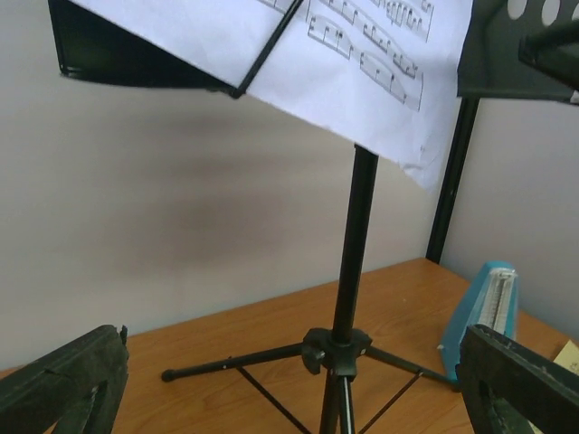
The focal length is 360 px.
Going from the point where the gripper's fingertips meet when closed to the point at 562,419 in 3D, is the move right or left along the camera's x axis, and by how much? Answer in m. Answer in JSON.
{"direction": "right", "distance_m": 0.045}

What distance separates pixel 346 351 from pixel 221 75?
28.3cm

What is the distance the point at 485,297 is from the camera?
1.766 feet

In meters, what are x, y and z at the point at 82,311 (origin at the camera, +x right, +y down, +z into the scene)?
(-0.338, 0.155, 0.582)

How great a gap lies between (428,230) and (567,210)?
12.54 inches

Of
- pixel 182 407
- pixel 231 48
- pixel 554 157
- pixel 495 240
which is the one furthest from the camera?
pixel 495 240

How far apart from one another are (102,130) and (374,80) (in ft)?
1.518

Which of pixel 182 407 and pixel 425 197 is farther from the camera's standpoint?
pixel 425 197

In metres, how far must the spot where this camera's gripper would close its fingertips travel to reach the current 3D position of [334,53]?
0.122

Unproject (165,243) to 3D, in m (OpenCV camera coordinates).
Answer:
(-0.210, 0.044, 0.611)

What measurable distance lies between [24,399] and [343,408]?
0.303 meters

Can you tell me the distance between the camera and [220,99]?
571mm

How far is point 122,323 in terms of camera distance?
623mm

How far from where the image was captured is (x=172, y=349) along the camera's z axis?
0.603 m

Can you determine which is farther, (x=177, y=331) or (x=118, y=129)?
(x=177, y=331)

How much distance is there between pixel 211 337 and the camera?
637mm

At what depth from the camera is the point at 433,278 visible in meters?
0.877

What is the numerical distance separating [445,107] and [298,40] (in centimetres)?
10.0

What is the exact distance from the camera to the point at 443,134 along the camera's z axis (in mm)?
191

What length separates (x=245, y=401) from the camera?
0.516m

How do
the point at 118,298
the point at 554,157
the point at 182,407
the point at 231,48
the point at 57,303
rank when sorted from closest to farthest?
1. the point at 231,48
2. the point at 182,407
3. the point at 57,303
4. the point at 118,298
5. the point at 554,157

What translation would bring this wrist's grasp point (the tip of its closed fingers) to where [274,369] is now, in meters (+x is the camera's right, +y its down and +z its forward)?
(-0.021, 0.213, 0.483)

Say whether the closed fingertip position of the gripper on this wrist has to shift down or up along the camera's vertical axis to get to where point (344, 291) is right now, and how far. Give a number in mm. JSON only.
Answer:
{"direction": "down", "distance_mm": 33}

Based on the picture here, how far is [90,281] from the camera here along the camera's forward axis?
1.875ft

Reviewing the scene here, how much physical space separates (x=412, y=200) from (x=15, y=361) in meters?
0.864

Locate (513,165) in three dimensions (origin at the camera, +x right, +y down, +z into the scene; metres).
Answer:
(0.512, -0.118, 0.792)

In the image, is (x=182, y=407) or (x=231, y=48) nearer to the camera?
(x=231, y=48)
